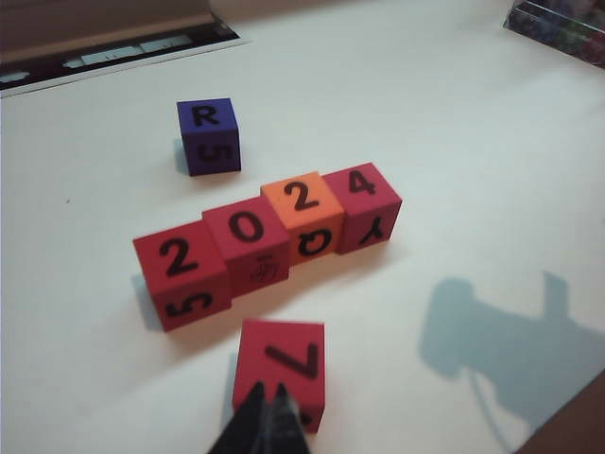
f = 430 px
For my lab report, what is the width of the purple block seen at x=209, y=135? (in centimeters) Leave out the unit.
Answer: 5.0
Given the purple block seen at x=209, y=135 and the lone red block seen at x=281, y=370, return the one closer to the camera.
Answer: lone red block
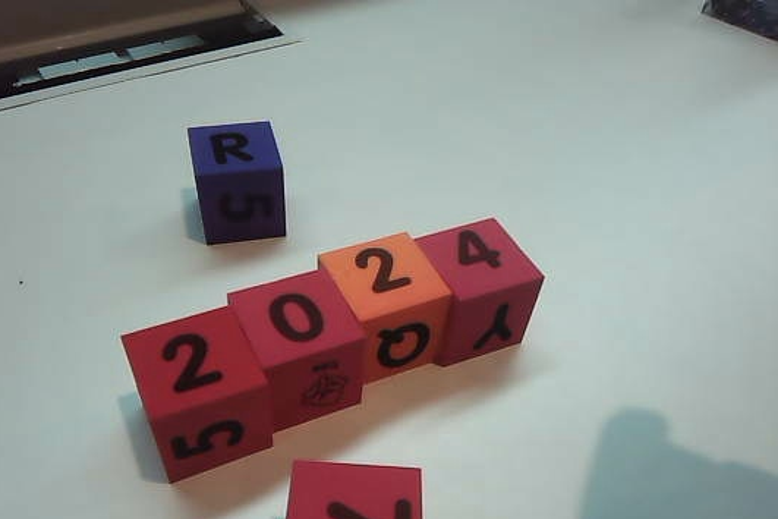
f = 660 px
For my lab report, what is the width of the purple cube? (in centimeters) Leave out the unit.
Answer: 5.0
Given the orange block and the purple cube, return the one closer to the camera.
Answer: orange block
